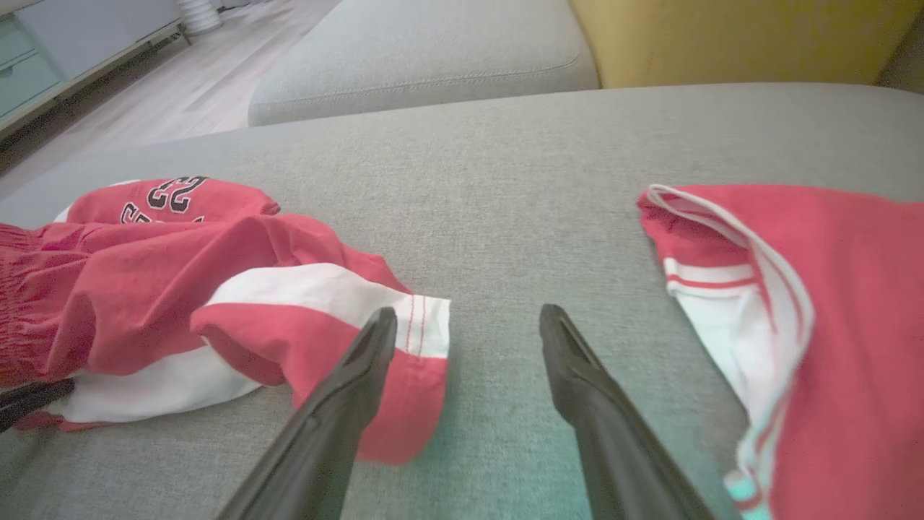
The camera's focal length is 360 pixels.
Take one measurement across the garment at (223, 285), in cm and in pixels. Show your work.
Actual span ≈ 11.7 cm
Endpoints: (212, 403), (234, 184)
Apparent span = √((234 − 212)² + (403 − 184)²) = 220 px
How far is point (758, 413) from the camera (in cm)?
12.0
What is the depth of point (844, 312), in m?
0.125
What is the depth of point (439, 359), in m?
0.140
